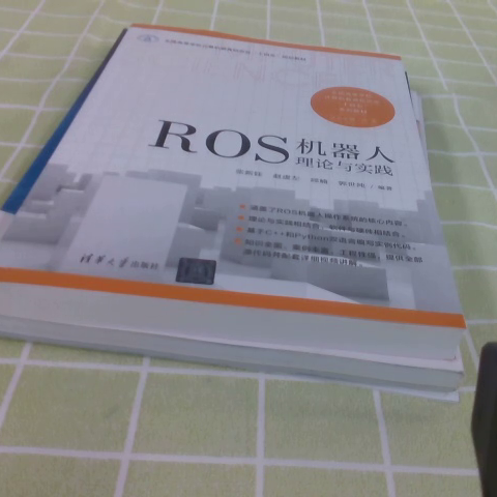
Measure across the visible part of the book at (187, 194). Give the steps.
Actual span ≈ 21.3 cm
Edges: (26, 173), (441, 228)
Apparent span = √((441 − 26)² + (228 − 173)²) = 419 px
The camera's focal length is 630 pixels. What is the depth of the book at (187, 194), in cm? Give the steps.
Depth = focal length × actual span / apparent span = 630 × 21.3 / 419 = 32.0 cm
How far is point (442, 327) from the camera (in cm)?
25.4
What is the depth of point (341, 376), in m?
0.27
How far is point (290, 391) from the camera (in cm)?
26.7
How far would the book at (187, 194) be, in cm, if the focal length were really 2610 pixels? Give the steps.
Depth = focal length × actual span / apparent span = 2610 × 21.3 / 419 = 132.7 cm
